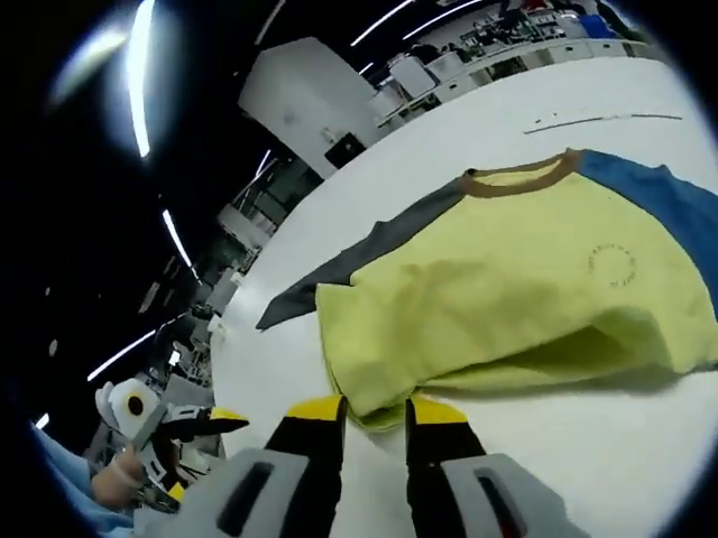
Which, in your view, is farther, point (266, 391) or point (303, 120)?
point (303, 120)

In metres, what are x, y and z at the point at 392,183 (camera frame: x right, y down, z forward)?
(0.037, -0.195, 0.411)

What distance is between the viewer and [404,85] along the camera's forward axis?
1.59 meters

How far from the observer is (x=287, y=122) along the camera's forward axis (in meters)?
2.32

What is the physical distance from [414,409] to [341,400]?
0.03 metres

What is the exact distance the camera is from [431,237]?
0.21m

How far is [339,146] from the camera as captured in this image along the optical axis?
2.17m

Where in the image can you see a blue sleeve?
(662, 196)

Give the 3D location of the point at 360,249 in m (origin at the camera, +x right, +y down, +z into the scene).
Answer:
(-0.015, -0.050, 0.308)

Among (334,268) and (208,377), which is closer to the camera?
(334,268)

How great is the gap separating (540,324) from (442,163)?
306 millimetres

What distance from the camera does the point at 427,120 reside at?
0.56 meters

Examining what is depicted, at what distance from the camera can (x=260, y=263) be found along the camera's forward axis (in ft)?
3.59

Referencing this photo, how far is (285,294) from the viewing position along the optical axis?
424 mm

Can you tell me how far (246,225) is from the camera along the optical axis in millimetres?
5045

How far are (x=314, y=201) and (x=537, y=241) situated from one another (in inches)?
39.73

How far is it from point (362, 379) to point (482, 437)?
0.08 meters

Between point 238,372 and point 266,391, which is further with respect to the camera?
point 238,372
